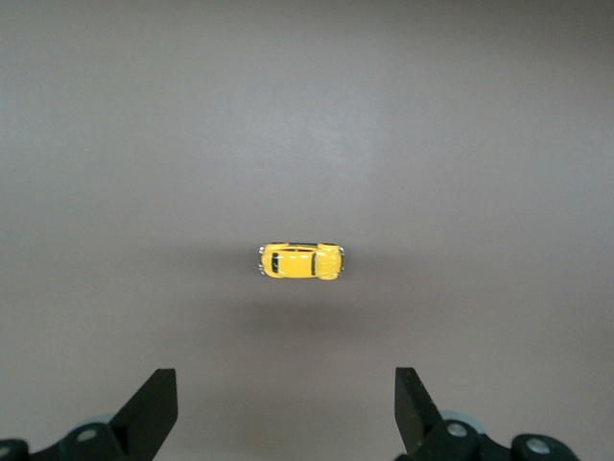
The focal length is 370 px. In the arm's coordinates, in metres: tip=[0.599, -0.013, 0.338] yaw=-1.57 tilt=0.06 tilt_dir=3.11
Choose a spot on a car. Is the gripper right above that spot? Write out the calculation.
Car: pixel (300, 259)
Spot straight below the gripper: (302, 249)
Offset right in the image ≈ -0.002 m
Offset up in the image ≈ -0.012 m
Image right, in the arm's axes = (cos(yaw), sin(yaw)) = (cos(-1.57), sin(-1.57)) = (0.001, -1.000)
Image up, in the arm's axes = (-sin(yaw), cos(yaw)) = (1.000, 0.001)
Move = offset right · image right + offset up · image up = -0.002 · (0.001, -1.000) + (-0.012) · (1.000, 0.001) = (-0.012, 0.002) m
New position = tip + move = (0.599, -0.013) + (-0.012, 0.002) = (0.587, -0.011) m
Length of the move = √((-0.012)² + 0.002²) = 0.012 m
Lined up (within 0.02 m)? 0.012 < 0.02, so yes
